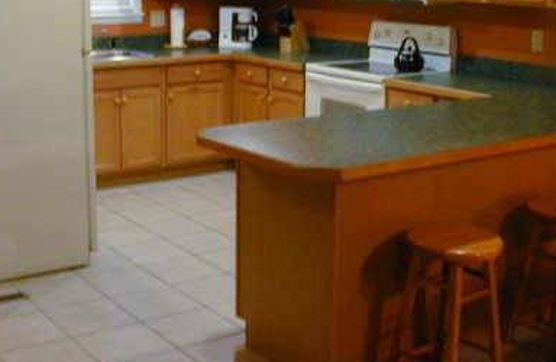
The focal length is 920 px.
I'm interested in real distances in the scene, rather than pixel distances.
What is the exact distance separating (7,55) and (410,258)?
2121 mm

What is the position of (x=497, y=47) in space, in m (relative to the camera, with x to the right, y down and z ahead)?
(1.29, -0.79, 5.42)

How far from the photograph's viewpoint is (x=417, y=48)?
5.77 meters

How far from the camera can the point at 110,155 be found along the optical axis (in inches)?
241

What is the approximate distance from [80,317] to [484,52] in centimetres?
289

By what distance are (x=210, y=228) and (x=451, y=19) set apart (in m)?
1.97

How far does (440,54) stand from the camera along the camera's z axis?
5698 millimetres

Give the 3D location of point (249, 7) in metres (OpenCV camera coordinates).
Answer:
(-0.22, -1.37, 7.21)

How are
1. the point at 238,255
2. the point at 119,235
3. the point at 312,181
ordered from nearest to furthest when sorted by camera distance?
the point at 312,181, the point at 238,255, the point at 119,235

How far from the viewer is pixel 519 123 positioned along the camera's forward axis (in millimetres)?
3891

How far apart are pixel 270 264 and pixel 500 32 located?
8.46 feet

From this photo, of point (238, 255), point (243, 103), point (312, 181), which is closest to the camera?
point (312, 181)

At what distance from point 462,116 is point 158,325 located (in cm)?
158

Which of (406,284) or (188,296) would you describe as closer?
(406,284)

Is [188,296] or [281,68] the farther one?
[281,68]

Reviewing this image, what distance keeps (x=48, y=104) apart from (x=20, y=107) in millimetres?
138

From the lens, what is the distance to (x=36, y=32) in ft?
14.1

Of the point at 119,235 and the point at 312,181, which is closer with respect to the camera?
the point at 312,181

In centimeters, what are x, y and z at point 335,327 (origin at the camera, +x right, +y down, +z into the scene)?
(20, 51, 328)

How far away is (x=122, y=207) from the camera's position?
578 cm

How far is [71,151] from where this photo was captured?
4.52m

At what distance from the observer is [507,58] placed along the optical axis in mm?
5364

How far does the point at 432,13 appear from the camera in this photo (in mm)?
5817
